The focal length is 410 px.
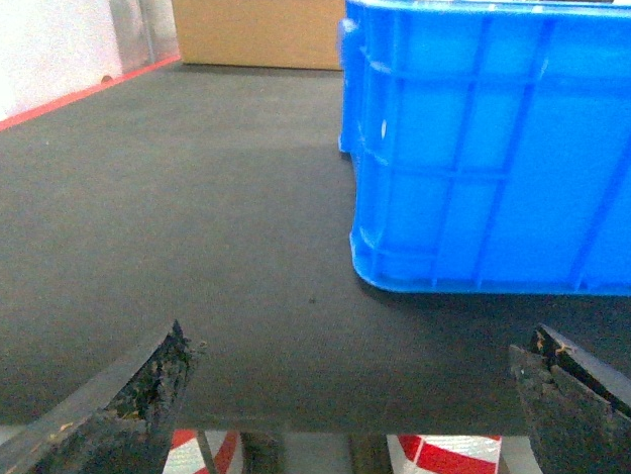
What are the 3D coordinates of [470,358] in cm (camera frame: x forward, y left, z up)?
(23.7, -9.2, -7.2)

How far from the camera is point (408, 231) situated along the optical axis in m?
0.257

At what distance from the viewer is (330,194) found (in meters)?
0.422

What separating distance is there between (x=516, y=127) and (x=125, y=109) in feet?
2.314

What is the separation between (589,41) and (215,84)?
0.865 m

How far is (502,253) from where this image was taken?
25.9 centimetres

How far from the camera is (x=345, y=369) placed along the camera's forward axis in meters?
0.234

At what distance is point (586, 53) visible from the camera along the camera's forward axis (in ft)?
0.635

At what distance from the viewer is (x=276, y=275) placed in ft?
0.980

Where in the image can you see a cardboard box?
[256,29]

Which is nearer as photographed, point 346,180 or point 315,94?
point 346,180

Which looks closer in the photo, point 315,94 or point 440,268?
point 440,268

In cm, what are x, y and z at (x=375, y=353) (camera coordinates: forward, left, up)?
(24.1, -3.6, -6.9)

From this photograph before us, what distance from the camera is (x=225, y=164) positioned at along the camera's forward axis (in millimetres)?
498

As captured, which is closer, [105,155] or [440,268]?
[440,268]

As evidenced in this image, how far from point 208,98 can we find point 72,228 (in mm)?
529

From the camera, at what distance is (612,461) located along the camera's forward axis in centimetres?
7.1

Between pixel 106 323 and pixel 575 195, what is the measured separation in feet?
0.975
